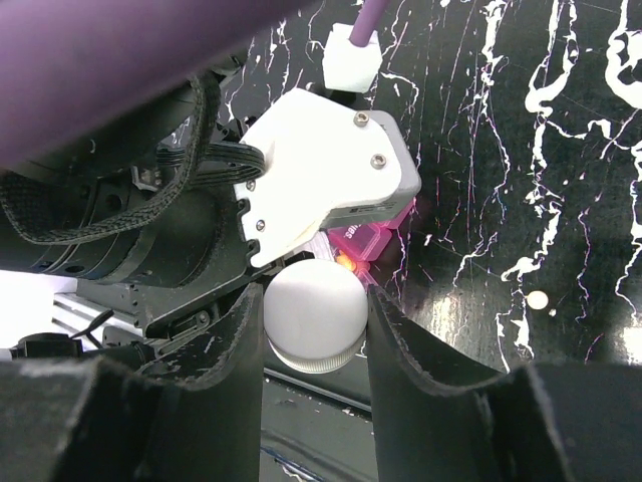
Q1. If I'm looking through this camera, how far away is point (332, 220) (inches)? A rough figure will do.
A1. 6 inches

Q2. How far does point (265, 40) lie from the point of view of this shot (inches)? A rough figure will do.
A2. 15 inches

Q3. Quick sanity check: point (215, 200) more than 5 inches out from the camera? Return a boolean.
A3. true

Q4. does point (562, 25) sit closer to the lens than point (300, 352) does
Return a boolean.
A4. false

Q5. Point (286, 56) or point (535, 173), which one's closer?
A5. point (535, 173)

